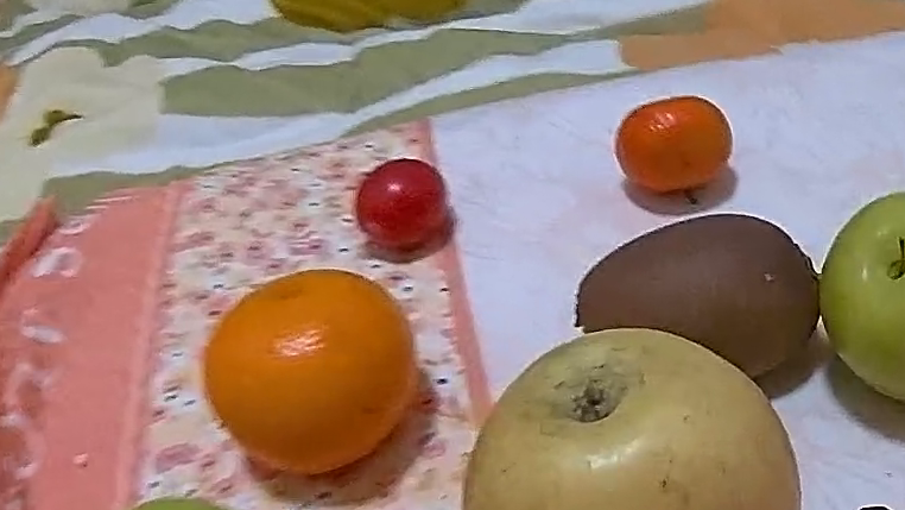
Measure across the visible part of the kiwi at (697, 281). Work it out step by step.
Real size ~ 5.9 cm
Edge pixels: (605, 256), (819, 316)
Size in pixels = sqrt((819 - 605)**2 + (316 - 256)**2) = 222 px
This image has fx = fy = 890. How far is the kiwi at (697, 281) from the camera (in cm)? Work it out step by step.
Distance from the camera = focal length * real size / size in pixels = 890 * 5.9 / 222 = 23.7 cm
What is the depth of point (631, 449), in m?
0.158
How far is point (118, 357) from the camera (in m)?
0.272
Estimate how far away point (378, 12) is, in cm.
83.9
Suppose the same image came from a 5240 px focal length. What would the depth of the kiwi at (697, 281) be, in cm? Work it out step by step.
Distance from the camera = focal length * real size / size in pixels = 5240 * 5.9 / 222 = 139.3 cm
